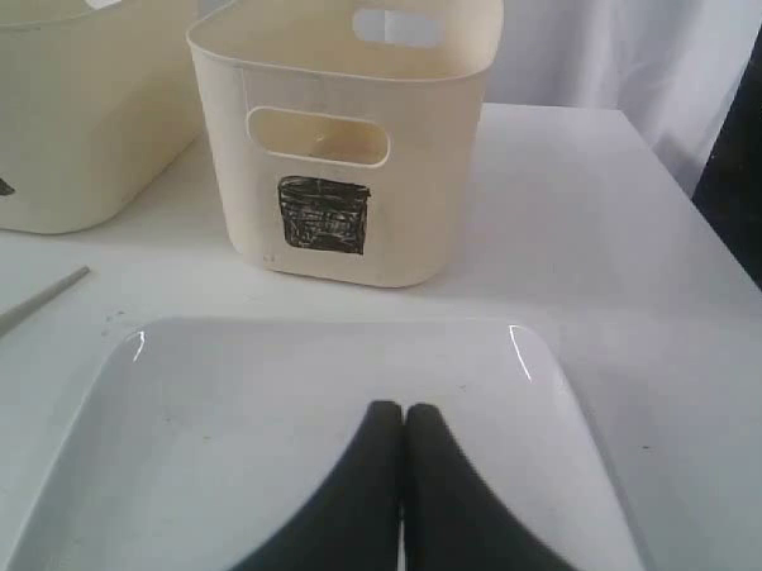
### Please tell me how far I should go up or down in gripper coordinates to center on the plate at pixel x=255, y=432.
down 11.5 cm

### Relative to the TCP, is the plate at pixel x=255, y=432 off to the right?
nope

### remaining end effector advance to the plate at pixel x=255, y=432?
about 17.5 cm

